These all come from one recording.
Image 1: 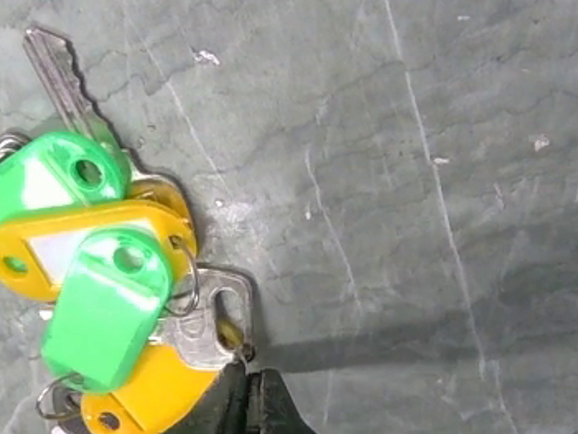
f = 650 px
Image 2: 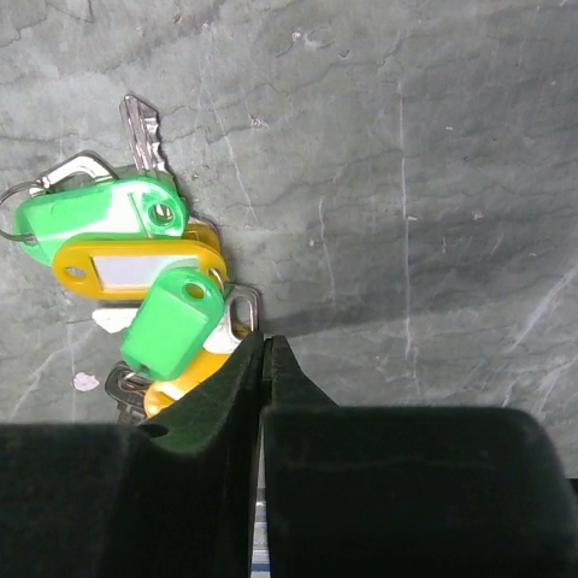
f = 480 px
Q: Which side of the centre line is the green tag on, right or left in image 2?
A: Left.
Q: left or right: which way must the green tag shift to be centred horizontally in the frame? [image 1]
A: Right.
